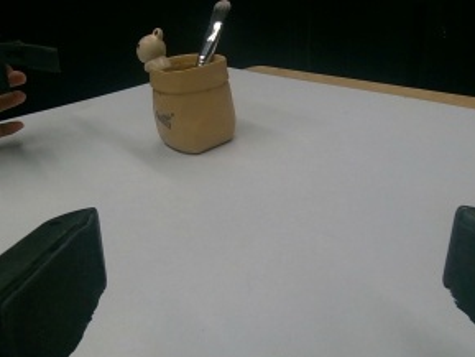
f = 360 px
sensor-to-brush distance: 332 millimetres
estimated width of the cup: 74 millimetres
